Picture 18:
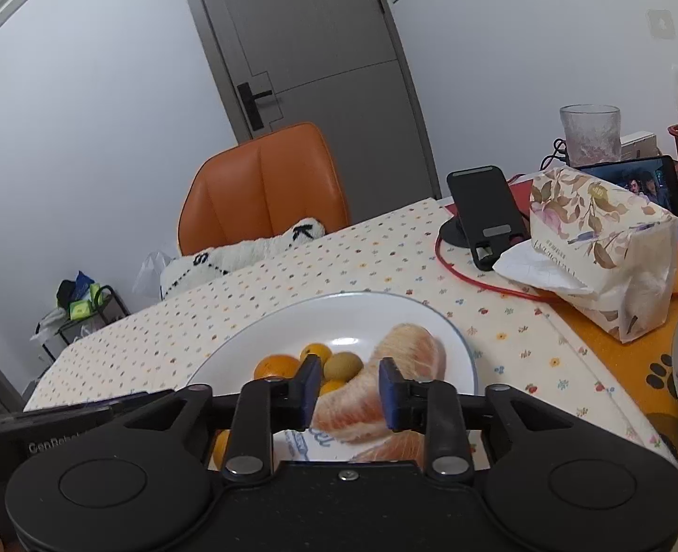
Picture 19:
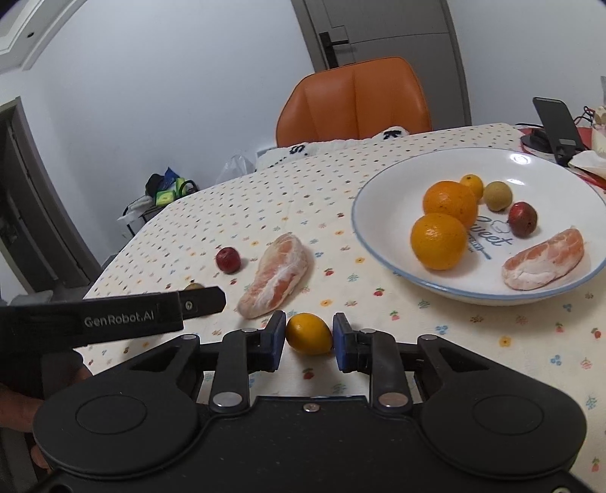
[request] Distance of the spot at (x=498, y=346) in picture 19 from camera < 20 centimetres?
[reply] yes
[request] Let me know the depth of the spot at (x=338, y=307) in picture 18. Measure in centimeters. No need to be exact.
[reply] 28 centimetres
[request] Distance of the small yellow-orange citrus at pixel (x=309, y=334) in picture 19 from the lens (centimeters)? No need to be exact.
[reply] 13 centimetres
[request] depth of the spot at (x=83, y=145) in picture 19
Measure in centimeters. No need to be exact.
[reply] 166 centimetres
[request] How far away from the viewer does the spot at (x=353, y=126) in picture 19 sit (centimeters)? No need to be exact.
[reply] 77 centimetres
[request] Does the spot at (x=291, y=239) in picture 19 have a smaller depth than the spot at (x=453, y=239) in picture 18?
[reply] yes
